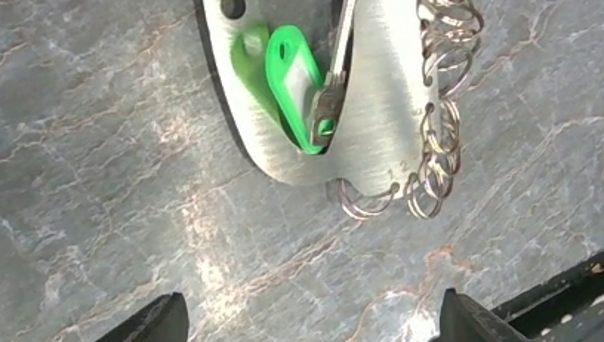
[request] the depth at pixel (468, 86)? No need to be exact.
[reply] around 26 centimetres
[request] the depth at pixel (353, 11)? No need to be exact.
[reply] around 22 centimetres
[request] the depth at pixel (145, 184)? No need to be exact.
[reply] around 20 centimetres
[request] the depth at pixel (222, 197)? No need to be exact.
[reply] around 21 centimetres
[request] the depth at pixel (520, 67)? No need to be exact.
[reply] around 27 centimetres
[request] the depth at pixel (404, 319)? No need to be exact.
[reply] around 26 centimetres
